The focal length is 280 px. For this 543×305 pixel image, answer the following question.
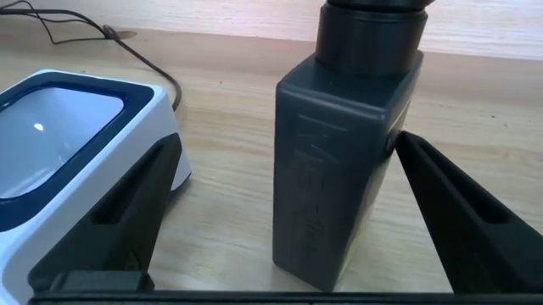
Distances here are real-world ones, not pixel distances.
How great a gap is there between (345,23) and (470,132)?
227 mm

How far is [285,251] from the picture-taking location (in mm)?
129

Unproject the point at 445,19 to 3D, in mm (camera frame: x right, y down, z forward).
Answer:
(230, -176, 360)

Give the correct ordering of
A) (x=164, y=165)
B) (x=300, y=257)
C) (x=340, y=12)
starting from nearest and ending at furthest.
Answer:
(x=340, y=12) → (x=164, y=165) → (x=300, y=257)

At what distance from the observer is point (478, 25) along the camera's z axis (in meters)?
0.357

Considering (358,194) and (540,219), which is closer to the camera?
(358,194)

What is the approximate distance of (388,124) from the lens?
72mm

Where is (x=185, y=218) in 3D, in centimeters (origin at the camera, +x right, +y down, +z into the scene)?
(-5.1, 4.0, 16.8)

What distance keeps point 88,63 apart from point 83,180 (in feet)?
1.044

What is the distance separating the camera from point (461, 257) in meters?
0.079

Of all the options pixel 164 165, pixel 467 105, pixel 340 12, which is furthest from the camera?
pixel 467 105

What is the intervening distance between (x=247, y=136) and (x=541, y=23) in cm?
39.8

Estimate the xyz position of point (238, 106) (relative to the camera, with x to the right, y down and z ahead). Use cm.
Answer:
(-3.1, -4.6, 27.3)

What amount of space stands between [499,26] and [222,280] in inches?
17.52

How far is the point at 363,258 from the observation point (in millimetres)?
148

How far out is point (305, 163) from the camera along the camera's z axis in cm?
8.9

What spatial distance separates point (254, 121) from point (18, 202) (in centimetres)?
17.6

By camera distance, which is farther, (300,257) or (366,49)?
(300,257)

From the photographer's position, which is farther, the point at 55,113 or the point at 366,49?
the point at 55,113

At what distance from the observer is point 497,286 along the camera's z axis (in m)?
0.066

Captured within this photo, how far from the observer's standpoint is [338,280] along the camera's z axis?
0.430 ft

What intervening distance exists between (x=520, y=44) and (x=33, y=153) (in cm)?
52.6

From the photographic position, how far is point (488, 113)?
0.264 m
